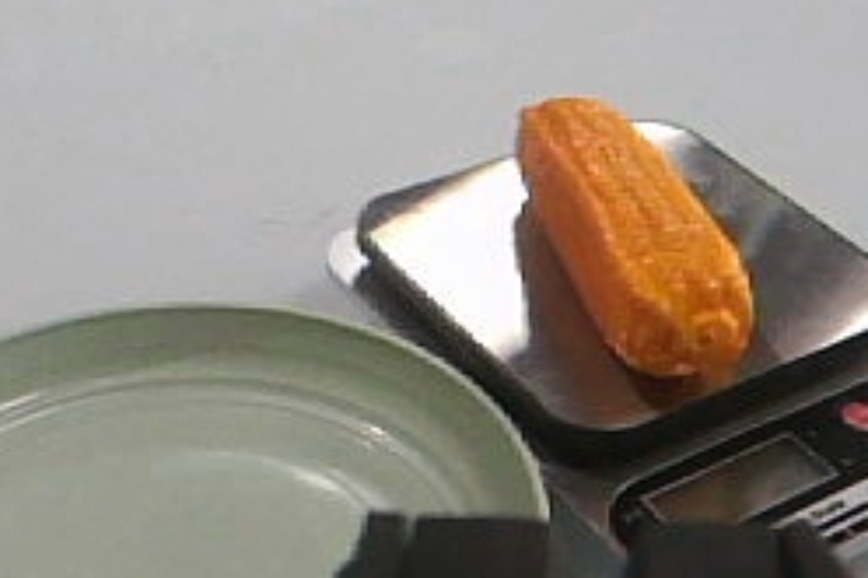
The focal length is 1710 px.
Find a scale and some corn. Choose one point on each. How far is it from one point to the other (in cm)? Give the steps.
Scale: pixel (852, 418), depth ≈ 50.4 cm
Corn: pixel (656, 271), depth ≈ 47.4 cm
Offset in the image plane ≈ 7.3 cm
Depth offset = 50.4 - 47.4 = 3.0 cm
Total distance = sqrt(offset in the image plane^2 + depth offset^2) = sqrt(7.3^2 + 3.0^2) = 7.9 cm
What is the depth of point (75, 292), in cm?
57.7
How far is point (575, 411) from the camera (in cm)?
47.6
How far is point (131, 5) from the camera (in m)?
0.761
